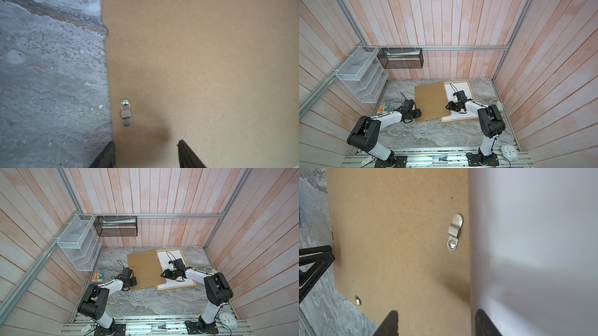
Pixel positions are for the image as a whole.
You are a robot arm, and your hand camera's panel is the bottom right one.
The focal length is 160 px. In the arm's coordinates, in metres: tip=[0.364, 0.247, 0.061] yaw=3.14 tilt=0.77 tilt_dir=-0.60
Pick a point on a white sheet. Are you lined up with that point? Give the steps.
White sheet: at (561, 214)
Where the gripper would land, going straight down: (457, 300)
Error right in the image ~ 0.059 m
Error up in the image ~ 0.059 m
Image right, in the arm's axes = (cos(yaw), sin(yaw)) = (cos(3.14), sin(3.14)) = (-1.000, 0.002)
Image up, in the arm's axes = (-sin(yaw), cos(yaw)) = (-0.002, -1.000)
Move = error right * image right + error up * image up = 0.059 * (-1.000, 0.002) + 0.059 * (-0.002, -1.000) = (-0.059, -0.059) m
New position = tip + move = (0.364, 0.247) + (-0.059, -0.059) = (0.305, 0.188) m
Length of the move = sqrt((-0.059)**2 + (-0.059)**2) = 0.083 m
Lined up (within 0.02 m)? 0.083 >= 0.02, so no
